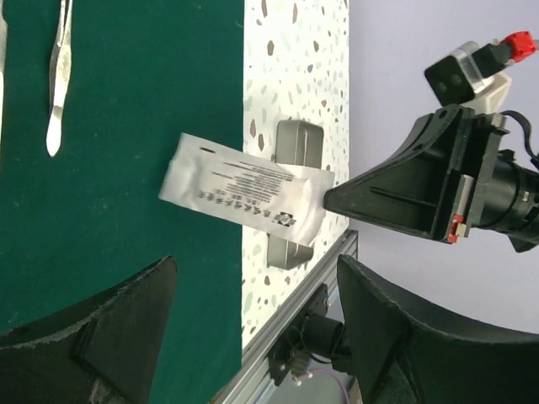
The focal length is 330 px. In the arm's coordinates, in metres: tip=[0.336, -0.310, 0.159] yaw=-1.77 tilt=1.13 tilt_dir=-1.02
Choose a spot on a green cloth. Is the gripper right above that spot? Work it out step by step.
Green cloth: pixel (157, 75)
Spot straight below the gripper: (84, 218)
Error right in the picture ≈ 0.067 m
Error up in the picture ≈ 0.104 m
Picture right, in the arm's axes = (cos(yaw), sin(yaw)) = (cos(-1.77), sin(-1.77)) = (-0.198, -0.980)
Picture up, in the arm's axes = (-sin(yaw), cos(yaw)) = (0.980, -0.198)
Move = error right × picture right + error up × picture up = 0.067 × (-0.198, -0.980) + 0.104 × (0.980, -0.198) = (0.089, -0.086) m
Goal = tip + move = (0.336, -0.310) + (0.089, -0.086) = (0.425, -0.396) m
Length of the move = √(0.089² + (-0.086)²) = 0.124 m
Lined up (within 0.02 m)? 0.124 ≥ 0.02, so no
